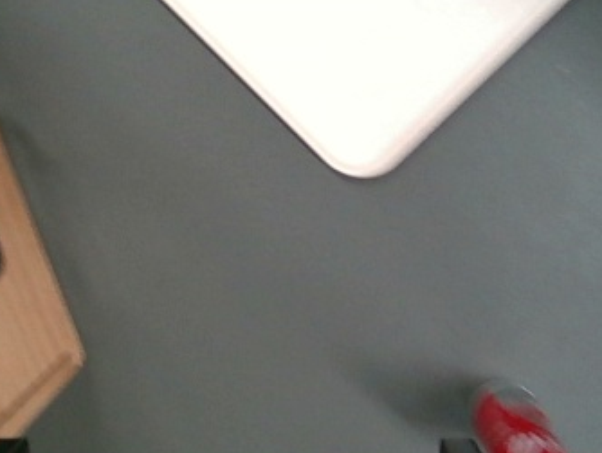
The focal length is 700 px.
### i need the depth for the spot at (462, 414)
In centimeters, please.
~56.6 cm.

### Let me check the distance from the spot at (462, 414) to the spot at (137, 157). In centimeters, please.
~32.9 cm.

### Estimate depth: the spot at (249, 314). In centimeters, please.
~55.7 cm.

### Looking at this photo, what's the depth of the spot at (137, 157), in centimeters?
~53.4 cm.

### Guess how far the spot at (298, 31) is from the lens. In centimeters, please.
~50.7 cm.

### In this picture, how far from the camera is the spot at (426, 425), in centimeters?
~57.0 cm.

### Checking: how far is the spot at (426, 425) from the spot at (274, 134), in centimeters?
~26.4 cm.

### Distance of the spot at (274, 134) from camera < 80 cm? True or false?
True.

